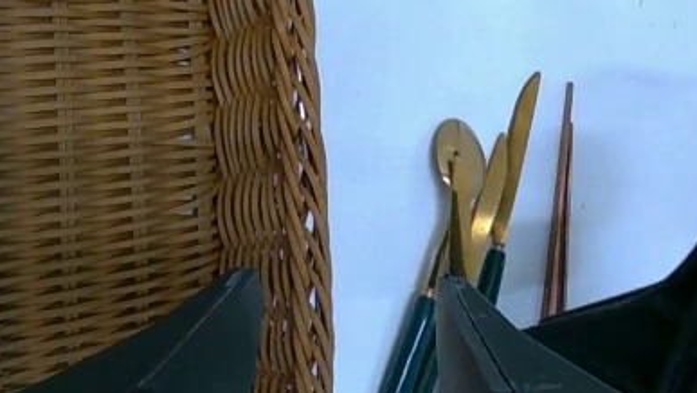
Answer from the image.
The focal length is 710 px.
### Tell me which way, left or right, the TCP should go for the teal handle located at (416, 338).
Right

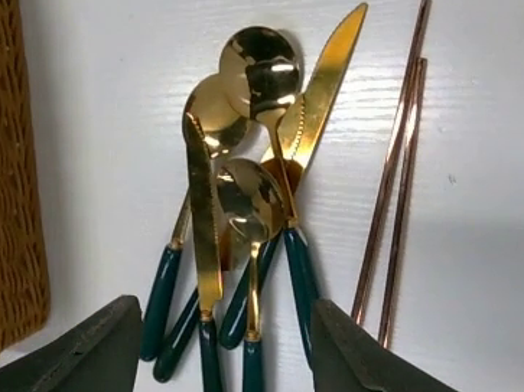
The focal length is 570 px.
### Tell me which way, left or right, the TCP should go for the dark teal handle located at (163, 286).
Left

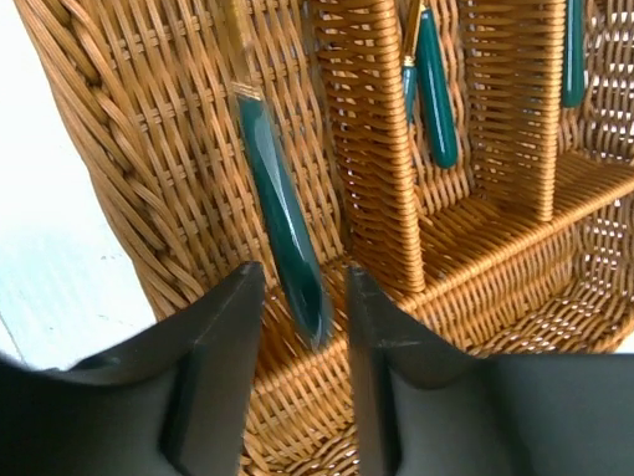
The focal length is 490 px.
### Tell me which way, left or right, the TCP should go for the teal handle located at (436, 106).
Right

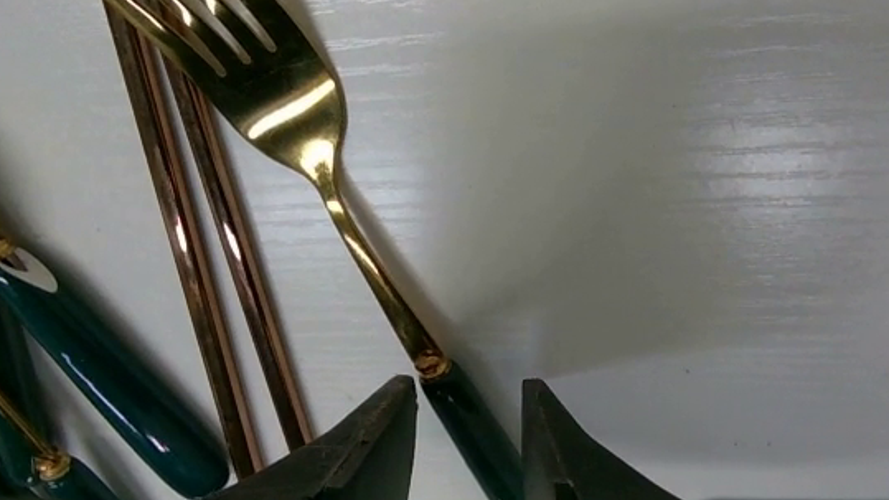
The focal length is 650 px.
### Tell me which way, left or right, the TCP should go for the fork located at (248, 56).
Left

